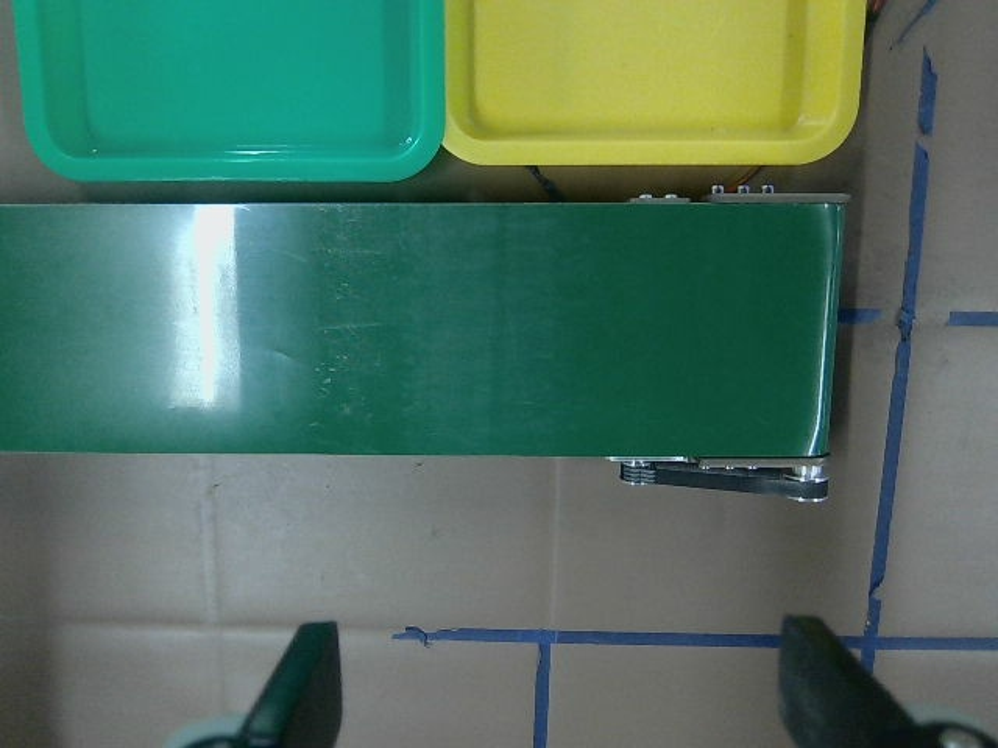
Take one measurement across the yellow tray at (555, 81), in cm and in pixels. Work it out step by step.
True span ≈ 25.2 cm
Edges: (446, 81), (858, 81)
Span in pixels = 858 - 446 = 412 px
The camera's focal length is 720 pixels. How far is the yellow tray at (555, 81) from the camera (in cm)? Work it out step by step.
Depth = focal length × true span / span in pixels = 720 × 25.2 / 412 = 44.0 cm
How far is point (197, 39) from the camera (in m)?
0.460
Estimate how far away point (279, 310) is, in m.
0.421
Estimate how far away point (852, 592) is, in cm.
52.2
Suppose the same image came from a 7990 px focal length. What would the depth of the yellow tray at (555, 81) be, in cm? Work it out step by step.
Depth = focal length × true span / span in pixels = 7990 × 25.2 / 412 = 488.7 cm
